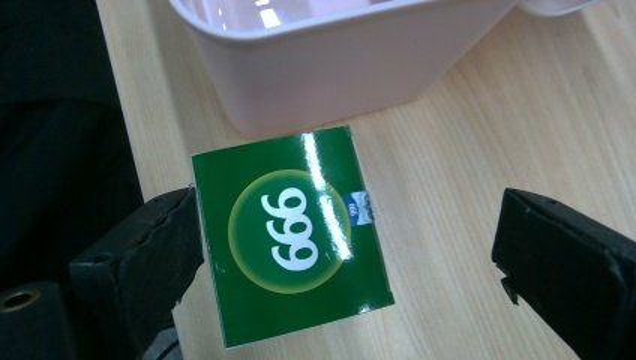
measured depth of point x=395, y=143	9.5 inches
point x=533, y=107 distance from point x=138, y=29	12.2 inches
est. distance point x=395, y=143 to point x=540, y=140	4.6 inches
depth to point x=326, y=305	5.5 inches
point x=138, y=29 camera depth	9.5 inches
